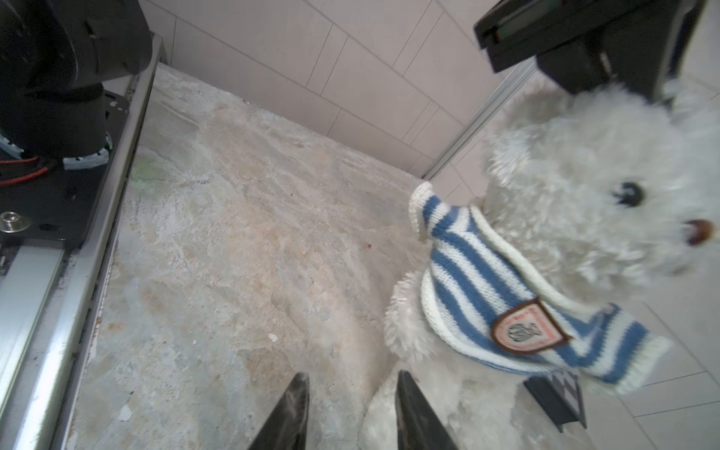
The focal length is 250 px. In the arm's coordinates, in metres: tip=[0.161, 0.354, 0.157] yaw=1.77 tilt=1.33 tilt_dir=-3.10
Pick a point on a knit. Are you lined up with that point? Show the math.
Knit: pixel (481, 280)
Going straight down, the gripper lands: below the picture
Gap right in the picture ≈ 0.080 m
Gap up in the picture ≈ 0.060 m
Picture right, in the arm's axes = (cos(yaw), sin(yaw)) = (cos(1.77), sin(1.77)) = (-0.198, 0.980)
Picture up, in the arm's axes = (-sin(yaw), cos(yaw)) = (-0.980, -0.198)
Move = gap right * picture right + gap up * picture up = 0.080 * (-0.198, 0.980) + 0.060 * (-0.980, -0.198) = (-0.075, 0.067) m
New position = tip + move = (0.161, 0.354) + (-0.075, 0.067) = (0.086, 0.421) m
Length of the move = sqrt((-0.075)^2 + 0.067^2) = 0.101 m
Lined up (within 0.02 m)? 0.101 >= 0.02, so no
